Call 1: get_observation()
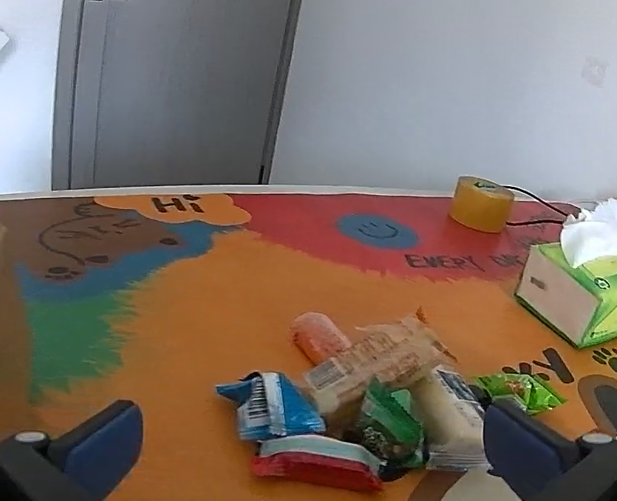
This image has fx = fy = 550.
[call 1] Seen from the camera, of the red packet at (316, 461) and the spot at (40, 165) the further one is the spot at (40, 165).
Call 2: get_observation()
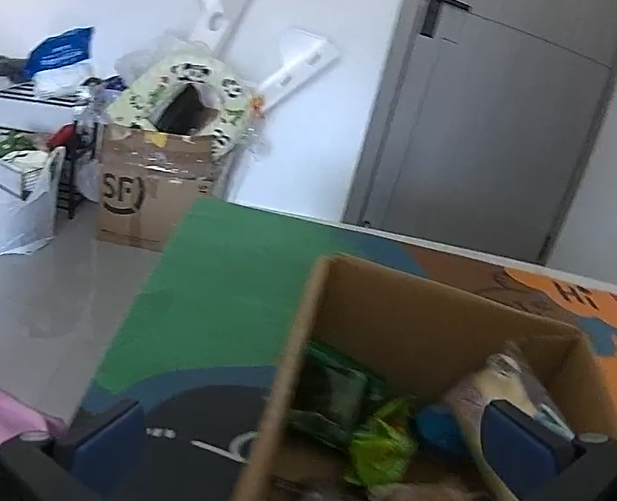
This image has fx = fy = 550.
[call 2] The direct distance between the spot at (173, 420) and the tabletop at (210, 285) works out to 0.15 m.
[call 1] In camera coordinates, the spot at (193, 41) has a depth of 1.88 m.
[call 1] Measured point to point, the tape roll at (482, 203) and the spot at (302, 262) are 0.29 m apart.
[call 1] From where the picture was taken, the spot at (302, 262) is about 0.51 m away.
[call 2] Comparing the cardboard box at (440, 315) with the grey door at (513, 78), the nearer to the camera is the cardboard box.
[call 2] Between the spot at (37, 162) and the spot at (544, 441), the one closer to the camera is the spot at (544, 441).
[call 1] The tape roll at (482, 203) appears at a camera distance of 0.67 m.
